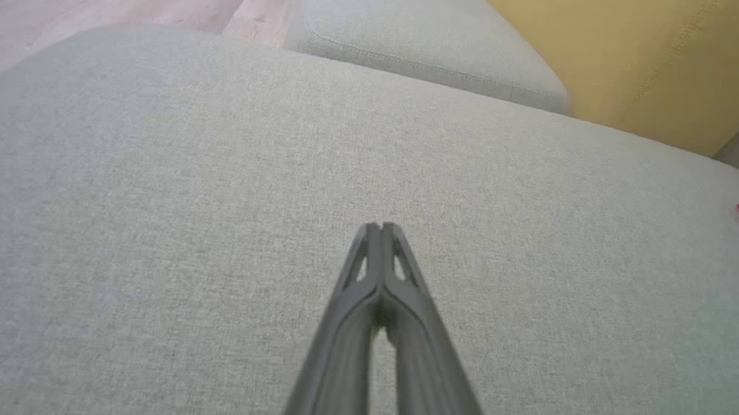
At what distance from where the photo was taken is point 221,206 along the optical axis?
228mm

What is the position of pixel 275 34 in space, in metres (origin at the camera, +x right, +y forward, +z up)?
(-0.355, 1.360, 0.659)

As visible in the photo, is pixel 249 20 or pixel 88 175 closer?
pixel 88 175

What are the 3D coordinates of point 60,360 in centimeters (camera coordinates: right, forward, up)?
(-13.5, 15.6, -6.7)

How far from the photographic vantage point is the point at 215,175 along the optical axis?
24.5 cm

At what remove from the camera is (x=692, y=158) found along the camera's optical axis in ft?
1.70

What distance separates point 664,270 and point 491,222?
0.504ft

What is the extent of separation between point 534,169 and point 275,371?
0.29 meters

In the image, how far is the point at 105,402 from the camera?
0.15 m

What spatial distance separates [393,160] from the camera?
0.30m

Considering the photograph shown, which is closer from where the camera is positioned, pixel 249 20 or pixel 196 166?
pixel 196 166

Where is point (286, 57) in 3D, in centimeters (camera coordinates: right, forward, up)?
(-9.5, 41.6, 17.4)

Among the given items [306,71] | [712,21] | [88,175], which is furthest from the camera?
[712,21]

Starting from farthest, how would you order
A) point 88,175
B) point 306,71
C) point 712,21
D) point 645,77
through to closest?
1. point 645,77
2. point 712,21
3. point 306,71
4. point 88,175

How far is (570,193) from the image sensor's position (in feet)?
1.07

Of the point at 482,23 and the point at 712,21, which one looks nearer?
the point at 712,21

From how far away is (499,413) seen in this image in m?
0.19

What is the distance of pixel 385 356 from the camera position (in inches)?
7.10

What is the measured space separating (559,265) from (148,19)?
1.45 metres

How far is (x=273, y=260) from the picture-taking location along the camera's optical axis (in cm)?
21.1

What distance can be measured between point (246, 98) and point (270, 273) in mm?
185

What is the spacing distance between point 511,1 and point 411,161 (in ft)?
3.40

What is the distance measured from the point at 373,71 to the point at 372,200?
254mm
